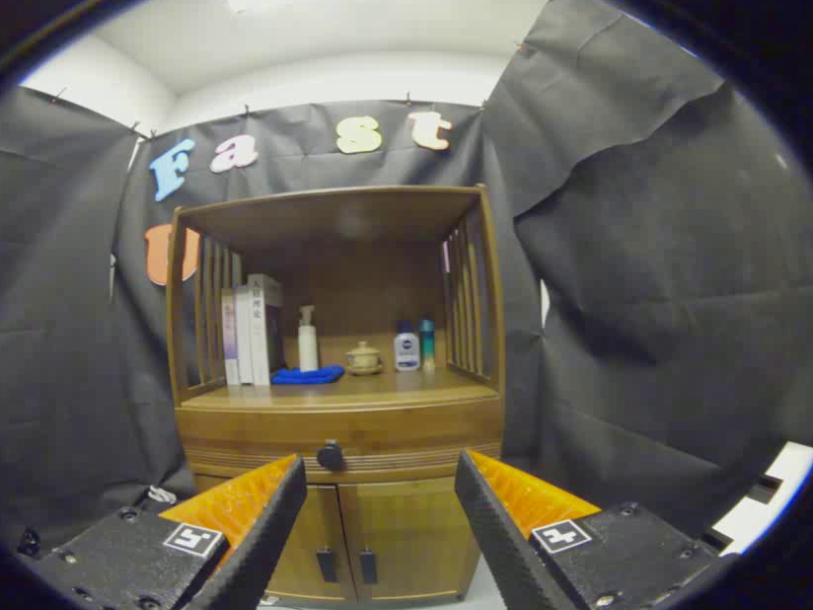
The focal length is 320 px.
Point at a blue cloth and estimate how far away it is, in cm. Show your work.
Pixel: (330, 373)
Endpoints: (271, 379), (344, 373)
Size in pixels = sqrt((344 - 271)^2 + (379 - 373)^2) = 73 px
Actual size: about 16.3 cm
Distance from the camera = focal length * actual size / size in pixels = 320 * 16.3 / 73 = 71.5 cm
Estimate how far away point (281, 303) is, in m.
0.788
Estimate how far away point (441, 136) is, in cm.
115.5
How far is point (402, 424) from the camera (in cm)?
46.1
